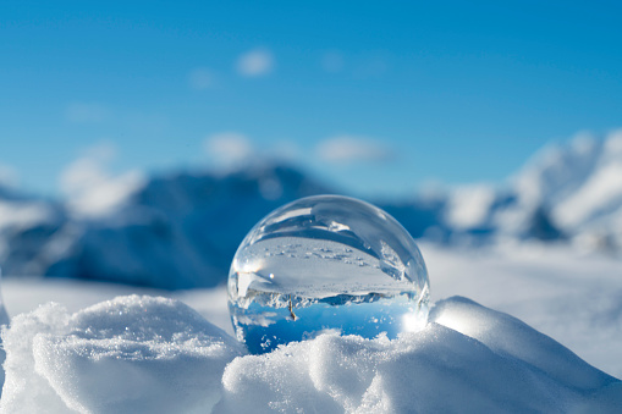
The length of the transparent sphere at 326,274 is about 79 mm.
